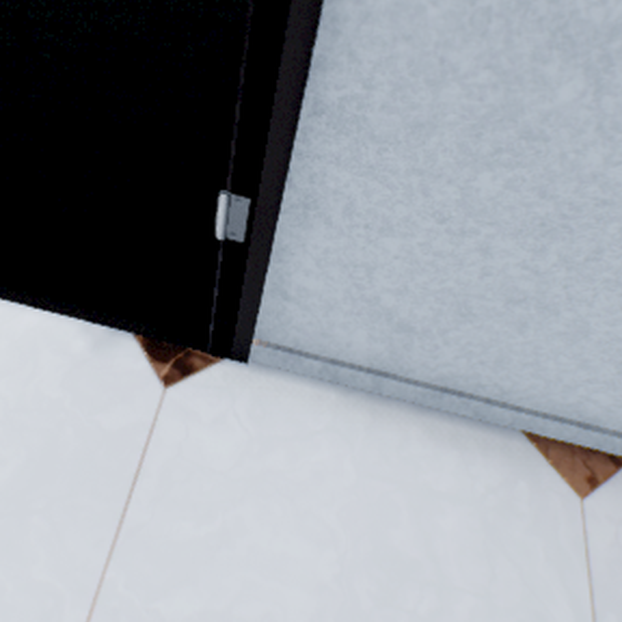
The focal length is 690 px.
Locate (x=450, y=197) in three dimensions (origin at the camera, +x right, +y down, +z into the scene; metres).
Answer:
(0.18, -0.16, 0.93)

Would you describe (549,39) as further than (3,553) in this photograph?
No

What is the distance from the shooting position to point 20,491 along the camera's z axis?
1143 mm

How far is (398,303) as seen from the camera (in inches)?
45.0

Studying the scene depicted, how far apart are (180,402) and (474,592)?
0.56m

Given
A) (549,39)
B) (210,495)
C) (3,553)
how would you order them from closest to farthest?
1. (549,39)
2. (3,553)
3. (210,495)

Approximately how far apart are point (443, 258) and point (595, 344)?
0.29 m

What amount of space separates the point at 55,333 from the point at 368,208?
0.68m

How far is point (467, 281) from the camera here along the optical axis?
1070 millimetres

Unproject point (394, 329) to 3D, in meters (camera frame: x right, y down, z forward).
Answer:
(0.13, 0.02, 1.20)

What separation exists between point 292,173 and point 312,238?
0.13 metres

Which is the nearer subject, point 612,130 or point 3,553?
point 612,130

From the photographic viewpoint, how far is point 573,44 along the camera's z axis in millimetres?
722

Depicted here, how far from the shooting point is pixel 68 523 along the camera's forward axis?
3.72 feet

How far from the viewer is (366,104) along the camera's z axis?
0.82m

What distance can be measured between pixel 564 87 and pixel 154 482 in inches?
34.3

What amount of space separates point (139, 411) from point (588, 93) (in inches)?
34.8

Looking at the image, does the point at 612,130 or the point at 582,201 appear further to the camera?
the point at 582,201

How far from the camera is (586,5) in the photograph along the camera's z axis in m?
0.68

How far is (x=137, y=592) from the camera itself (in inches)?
43.5

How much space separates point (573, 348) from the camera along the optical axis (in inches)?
45.9

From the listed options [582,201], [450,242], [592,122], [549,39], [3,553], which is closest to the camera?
[549,39]

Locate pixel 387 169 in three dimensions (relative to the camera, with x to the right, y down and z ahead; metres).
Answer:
(0.10, -0.19, 0.91)
